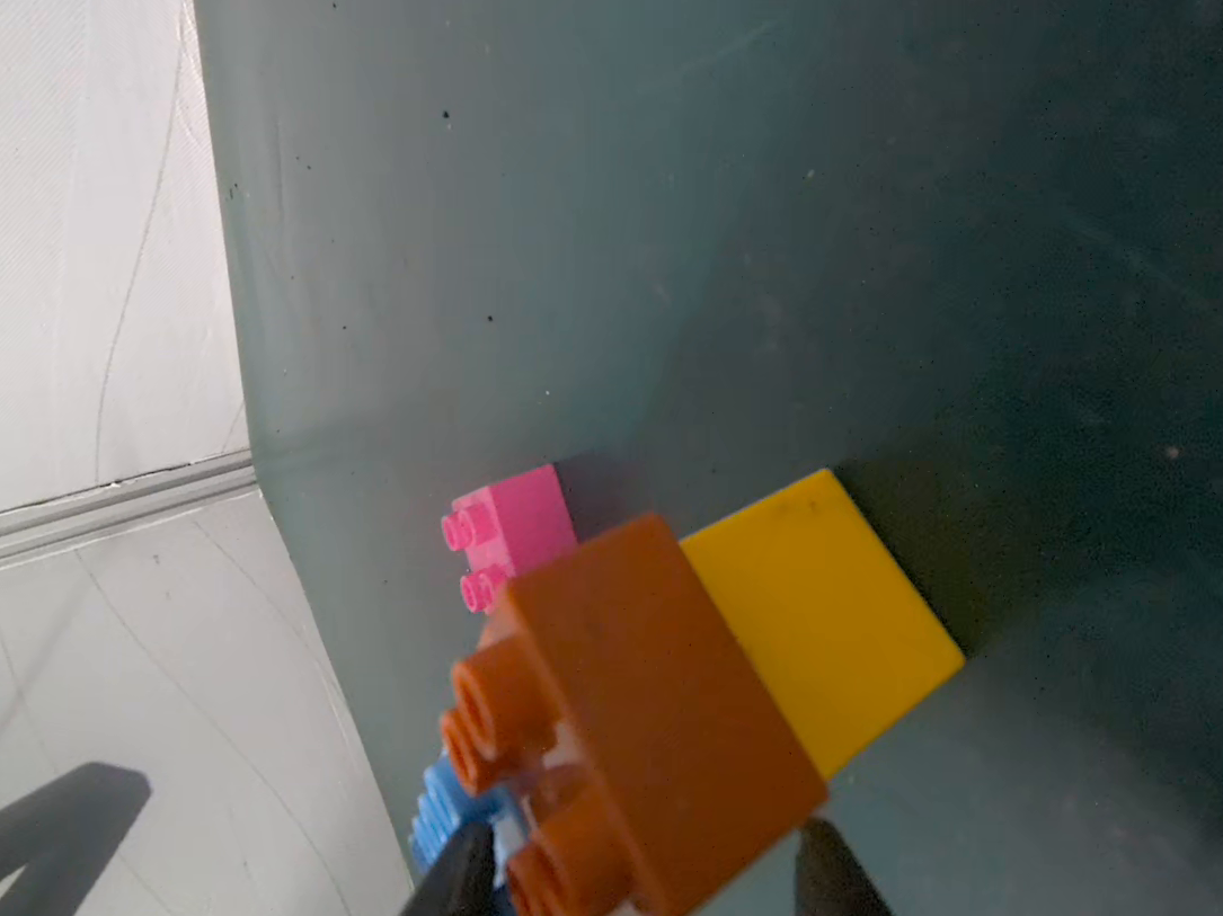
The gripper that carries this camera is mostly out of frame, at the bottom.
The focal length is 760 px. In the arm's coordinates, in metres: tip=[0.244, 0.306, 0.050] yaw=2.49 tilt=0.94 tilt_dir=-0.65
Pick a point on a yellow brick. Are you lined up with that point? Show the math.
Yellow brick: pixel (815, 619)
Spot straight below the gripper: (629, 872)
Error right in the picture ~ 0.000 m
Error up in the picture ~ 0.024 m
Picture right, in the arm's axes = (cos(yaw), sin(yaw)) = (cos(2.49), sin(2.49)) = (-0.795, 0.606)
Picture up, in the arm's axes = (-sin(yaw), cos(yaw)) = (-0.606, -0.795)
Move = error right * picture right + error up * picture up = 0.000 * (-0.795, 0.606) + 0.024 * (-0.606, -0.795) = (-0.015, -0.019) m
New position = tip + move = (0.244, 0.306) + (-0.015, -0.019) = (0.229, 0.287) m
Length of the move = sqrt((-0.015)**2 + (-0.019)**2) = 0.024 m
Lined up (within 0.02 m)? 0.024 >= 0.02, so no
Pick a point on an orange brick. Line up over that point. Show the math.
Orange brick: pixel (640, 712)
Spot straight below the gripper: (629, 872)
Error right in the picture ~ 0.001 m
Error up in the picture ~ 0.026 m
Picture right, in the arm's axes = (cos(yaw), sin(yaw)) = (cos(2.49), sin(2.49)) = (-0.795, 0.606)
Picture up, in the arm's axes = (-sin(yaw), cos(yaw)) = (-0.606, -0.795)
Move = error right * picture right + error up * picture up = 0.001 * (-0.795, 0.606) + 0.026 * (-0.606, -0.795) = (-0.017, -0.020) m
New position = tip + move = (0.244, 0.306) + (-0.017, -0.020) = (0.227, 0.286) m
Length of the move = sqrt((-0.017)**2 + (-0.020)**2) = 0.026 m
Lined up before moving (within 0.02 m)? 0.026 >= 0.02, so no
